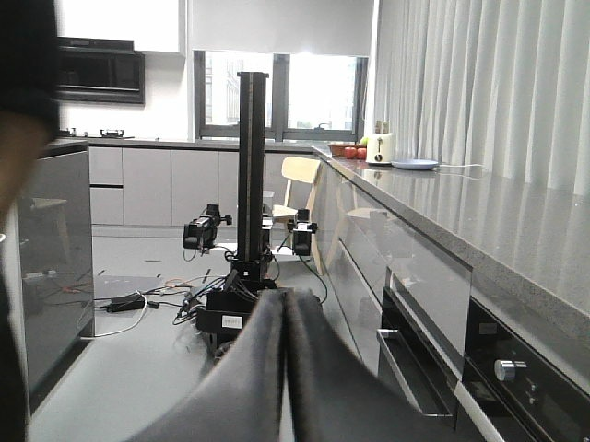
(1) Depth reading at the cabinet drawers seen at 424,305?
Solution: About 3.7 ft.
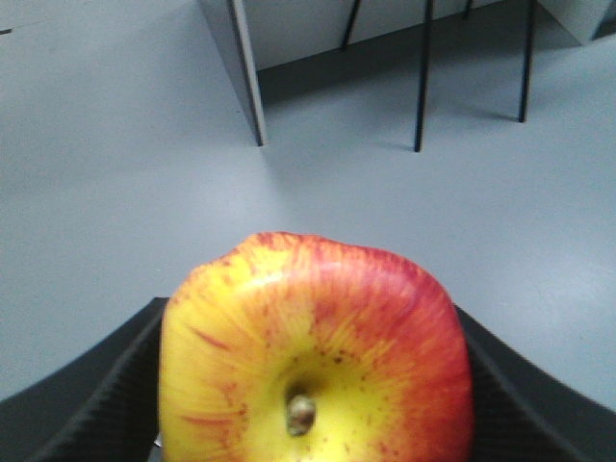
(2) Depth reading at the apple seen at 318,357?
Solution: About 0.3 ft.
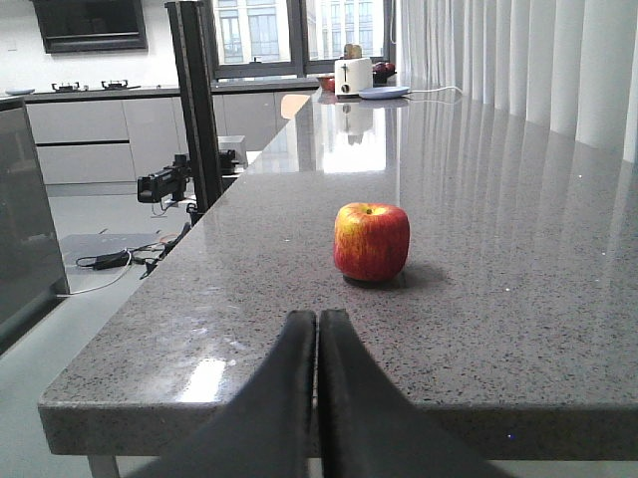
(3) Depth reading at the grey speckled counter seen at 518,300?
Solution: About 1.3 ft.
